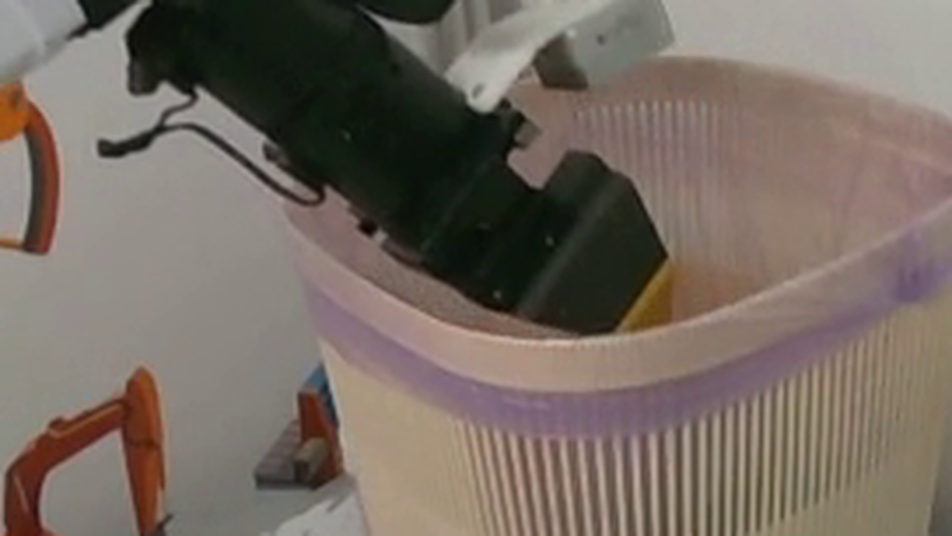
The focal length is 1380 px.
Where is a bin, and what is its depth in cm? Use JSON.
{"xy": [694, 499], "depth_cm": 48.7}
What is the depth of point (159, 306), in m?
0.904
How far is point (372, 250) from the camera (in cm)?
54.8
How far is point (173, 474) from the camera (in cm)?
95.7
